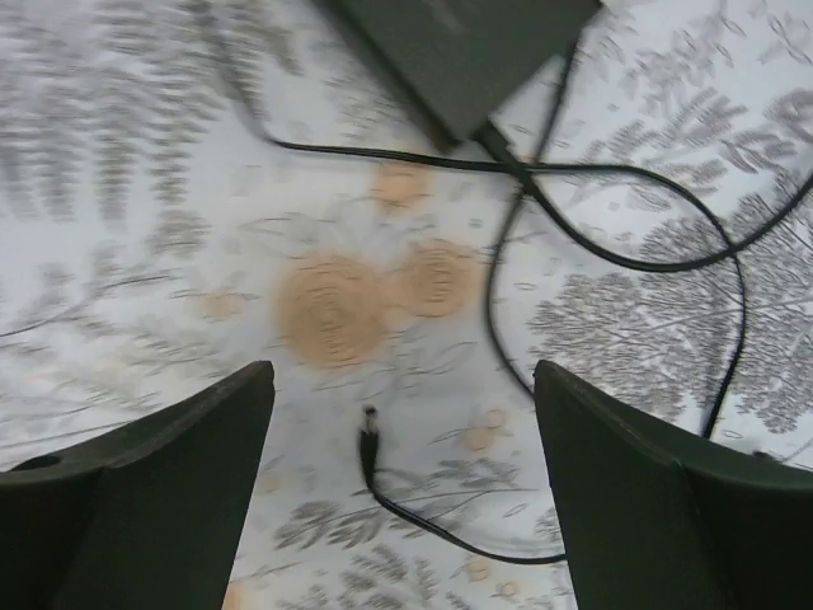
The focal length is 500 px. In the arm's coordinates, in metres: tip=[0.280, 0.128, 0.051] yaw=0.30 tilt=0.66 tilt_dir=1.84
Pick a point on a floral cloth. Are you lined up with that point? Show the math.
Floral cloth: pixel (179, 250)
Going straight down, the gripper lands at: (400, 336)
Offset right in the picture ≈ -0.081 m
Offset up in the picture ≈ 0.033 m
Picture right, in the arm's axes = (cos(yaw), sin(yaw)) = (cos(0.30), sin(0.30)) = (0.955, 0.296)
Picture up, in the arm's axes = (-sin(yaw), cos(yaw)) = (-0.296, 0.955)
Move = offset right × picture right + offset up × picture up = -0.081 × (0.955, 0.296) + 0.033 × (-0.296, 0.955) = (-0.087, 0.008) m
Goal = tip + move = (0.280, 0.128) + (-0.087, 0.008) = (0.193, 0.136) m
Length of the move = √((-0.087)² + 0.008²) = 0.087 m
Lined up (within 0.02 m)? 0.087 ≥ 0.02, so no
